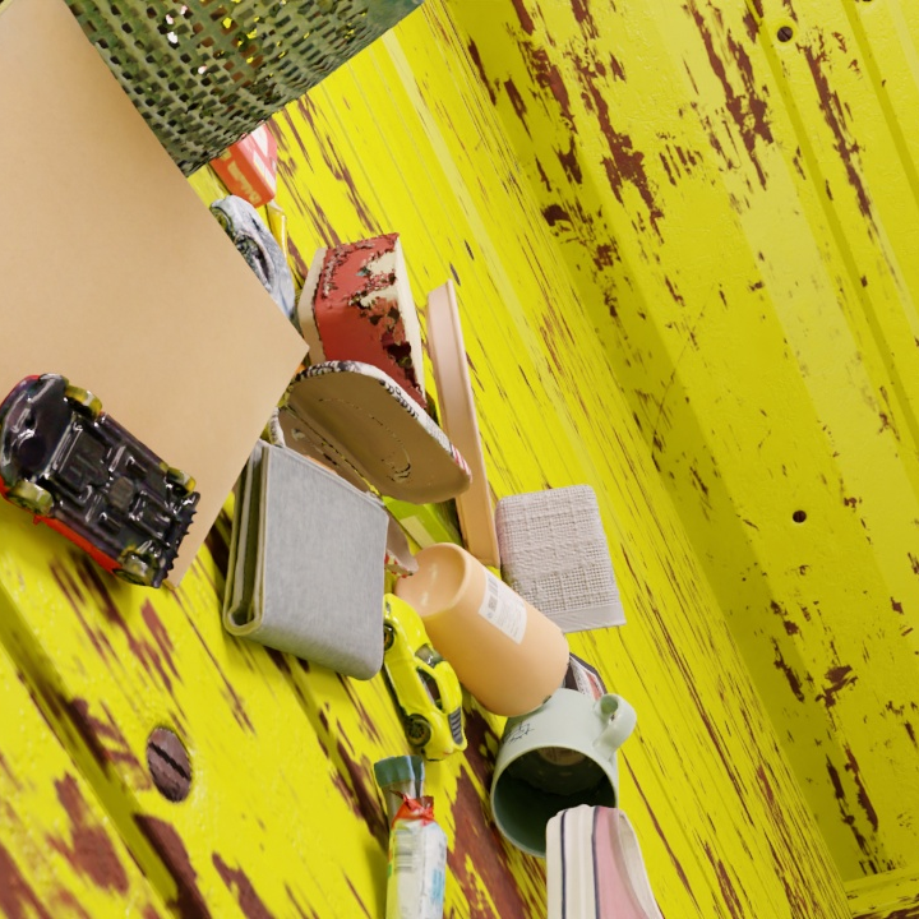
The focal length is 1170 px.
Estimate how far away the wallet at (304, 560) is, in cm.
60.5
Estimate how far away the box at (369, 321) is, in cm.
78.0
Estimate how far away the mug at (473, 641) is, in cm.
78.6
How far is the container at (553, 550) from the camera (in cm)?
94.7
